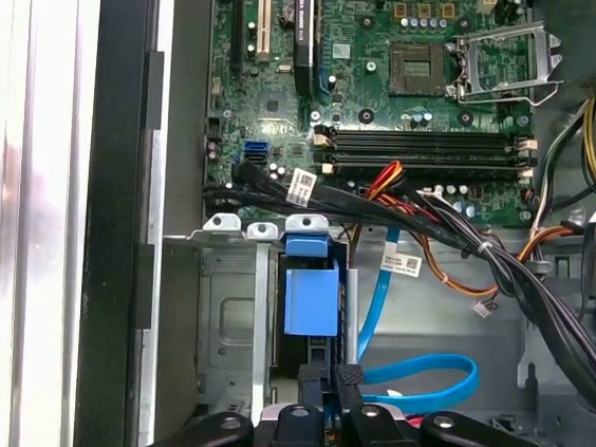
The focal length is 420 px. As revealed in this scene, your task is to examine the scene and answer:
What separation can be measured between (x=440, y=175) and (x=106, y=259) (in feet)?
0.763

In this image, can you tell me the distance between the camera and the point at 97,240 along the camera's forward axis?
0.504 ft

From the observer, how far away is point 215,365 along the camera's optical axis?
1.040 feet

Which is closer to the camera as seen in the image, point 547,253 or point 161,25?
point 161,25

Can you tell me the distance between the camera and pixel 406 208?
10.31 inches

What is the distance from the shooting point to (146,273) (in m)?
0.158

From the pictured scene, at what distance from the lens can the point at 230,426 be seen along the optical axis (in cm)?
10.4

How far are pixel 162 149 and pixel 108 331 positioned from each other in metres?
0.071

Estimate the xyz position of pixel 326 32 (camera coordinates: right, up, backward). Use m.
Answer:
(0.022, 0.149, -0.324)

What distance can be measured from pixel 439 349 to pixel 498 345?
0.148ft

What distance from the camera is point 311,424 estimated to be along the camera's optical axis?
0.358 ft

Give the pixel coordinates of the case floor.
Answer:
(430, 371)

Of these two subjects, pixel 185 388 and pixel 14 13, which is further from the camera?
pixel 14 13

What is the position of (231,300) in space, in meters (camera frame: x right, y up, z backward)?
(-0.050, -0.059, -0.321)

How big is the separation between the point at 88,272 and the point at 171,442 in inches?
3.13

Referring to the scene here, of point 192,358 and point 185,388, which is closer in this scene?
point 185,388

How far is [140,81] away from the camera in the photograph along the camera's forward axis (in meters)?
0.158

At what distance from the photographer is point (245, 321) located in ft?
1.049
